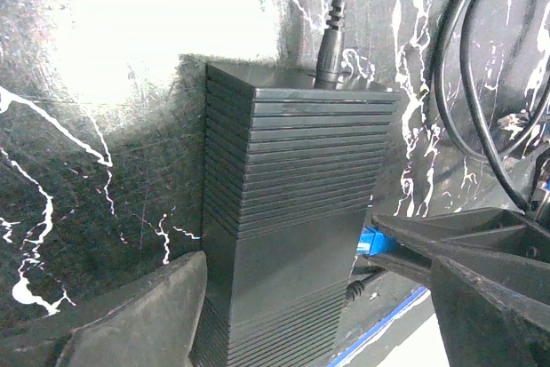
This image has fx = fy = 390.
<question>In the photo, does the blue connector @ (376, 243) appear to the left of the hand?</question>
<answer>Nope.</answer>
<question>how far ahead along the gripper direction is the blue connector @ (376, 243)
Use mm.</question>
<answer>36 mm.</answer>
